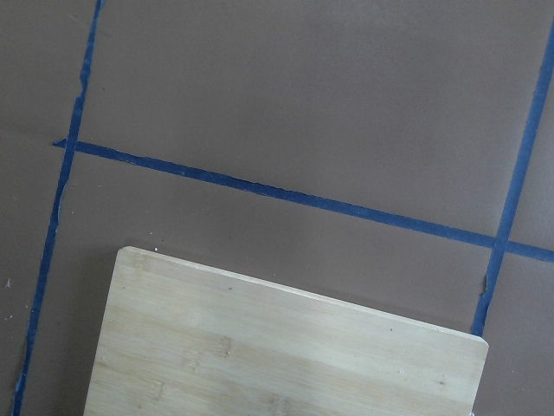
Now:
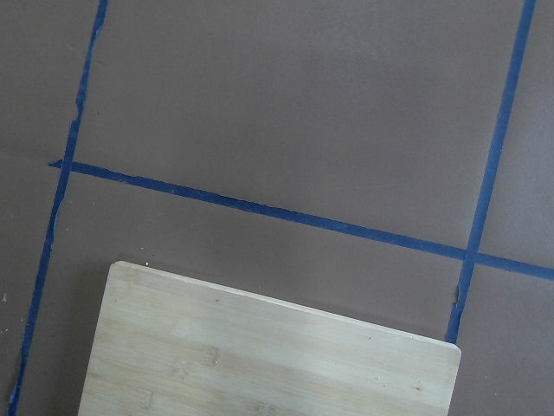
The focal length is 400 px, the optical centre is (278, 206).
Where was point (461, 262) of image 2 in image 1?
[490, 250]
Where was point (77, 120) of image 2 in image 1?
[81, 97]
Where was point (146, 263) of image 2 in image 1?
[155, 249]
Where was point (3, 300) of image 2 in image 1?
[7, 285]
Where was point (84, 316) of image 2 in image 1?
[91, 303]
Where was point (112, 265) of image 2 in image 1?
[119, 251]
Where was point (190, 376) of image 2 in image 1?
[202, 367]
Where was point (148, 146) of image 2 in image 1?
[157, 125]
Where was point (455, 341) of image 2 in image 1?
[482, 333]
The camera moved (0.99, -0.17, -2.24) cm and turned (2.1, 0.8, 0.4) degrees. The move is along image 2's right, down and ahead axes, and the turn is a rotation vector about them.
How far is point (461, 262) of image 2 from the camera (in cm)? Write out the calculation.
Same point in image 1: (490, 250)
Lens distortion: small
Corrected for the turn = (490, 250) rotated by (-2.1, -0.8, -0.4) degrees = (484, 263)
Parallax in x = 484 - 461 = 23 px
Pixels from centre = 484 - 278 = 206 px
Depth = (focal length * move right - pixels from centre * move ahead) / parallax = (400 * 0.99 - 206 * (-2.24)) / 23 = (396 - (-461.44)) / 23 = 857.44 / 23 = 37.3 cm
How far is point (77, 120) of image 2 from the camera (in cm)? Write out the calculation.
Same point in image 1: (81, 97)
Lens distortion: small
Corrected for the turn = (81, 97) rotated by (-2.1, -0.8, -0.4) degrees = (75, 113)
Parallax in y = 113 - 120 = -7 px, too small to triangulate
Depth ≈ 40.2 cm
